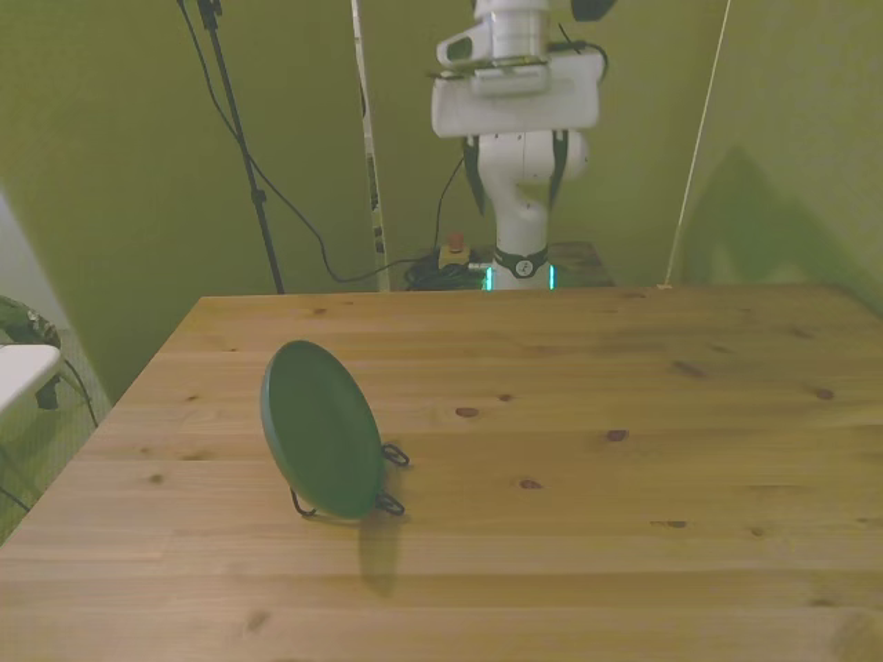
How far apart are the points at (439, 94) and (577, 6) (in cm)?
19.9
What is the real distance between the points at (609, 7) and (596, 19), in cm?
1.8
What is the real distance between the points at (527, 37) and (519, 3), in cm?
3.5
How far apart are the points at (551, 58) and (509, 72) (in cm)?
5.0
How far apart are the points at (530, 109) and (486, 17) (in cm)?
11.0
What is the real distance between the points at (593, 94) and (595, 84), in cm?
1.0
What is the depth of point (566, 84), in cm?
61.6
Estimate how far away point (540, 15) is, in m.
0.596
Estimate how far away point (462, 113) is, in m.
0.646
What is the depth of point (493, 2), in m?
0.581
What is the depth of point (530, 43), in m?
0.585
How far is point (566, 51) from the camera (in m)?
0.612
